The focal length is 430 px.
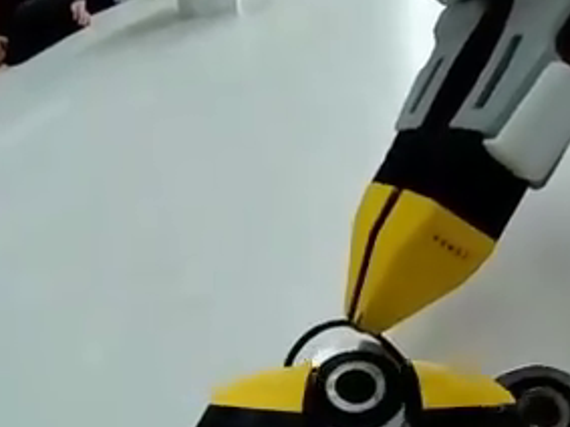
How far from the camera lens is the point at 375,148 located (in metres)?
0.272

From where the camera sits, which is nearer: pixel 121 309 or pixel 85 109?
pixel 121 309

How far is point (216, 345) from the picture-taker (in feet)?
0.571

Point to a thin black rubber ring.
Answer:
(315,339)

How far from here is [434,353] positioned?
152 millimetres

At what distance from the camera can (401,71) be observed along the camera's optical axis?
37.3 cm

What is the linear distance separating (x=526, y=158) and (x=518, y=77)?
0.87 inches

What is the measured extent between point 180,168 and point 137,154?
0.173ft

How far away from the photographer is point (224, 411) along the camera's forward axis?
8.7 cm

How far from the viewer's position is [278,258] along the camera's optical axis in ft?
0.685

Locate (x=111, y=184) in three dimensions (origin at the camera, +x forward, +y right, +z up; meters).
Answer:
(0.289, -0.126, 0.018)

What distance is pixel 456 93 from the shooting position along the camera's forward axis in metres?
0.136

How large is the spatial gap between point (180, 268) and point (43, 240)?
0.114 metres

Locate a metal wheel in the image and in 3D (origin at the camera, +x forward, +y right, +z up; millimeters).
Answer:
(361, 399), at (124, 22, -59)

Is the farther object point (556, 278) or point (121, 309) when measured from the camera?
point (121, 309)

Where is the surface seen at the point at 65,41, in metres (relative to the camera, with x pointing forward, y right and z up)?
(0.817, -0.517, 0.362)

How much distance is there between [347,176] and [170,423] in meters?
0.171

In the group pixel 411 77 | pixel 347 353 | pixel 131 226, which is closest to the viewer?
pixel 347 353

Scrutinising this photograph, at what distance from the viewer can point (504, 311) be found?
15.9 cm
